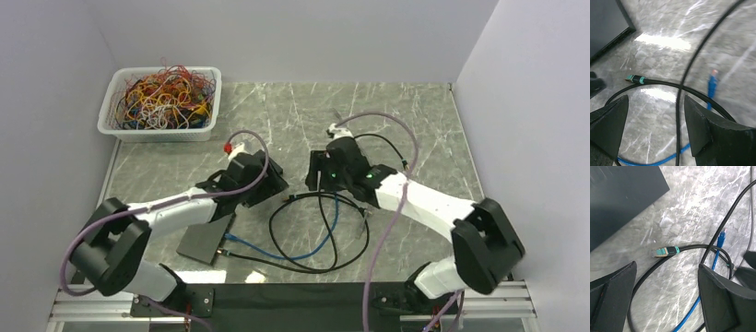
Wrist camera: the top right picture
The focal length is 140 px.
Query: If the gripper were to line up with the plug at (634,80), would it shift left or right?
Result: left
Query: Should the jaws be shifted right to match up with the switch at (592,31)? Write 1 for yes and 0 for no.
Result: 0
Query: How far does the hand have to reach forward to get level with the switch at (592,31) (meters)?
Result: 0.146 m
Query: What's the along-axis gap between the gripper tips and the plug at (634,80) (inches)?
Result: 3.0 in
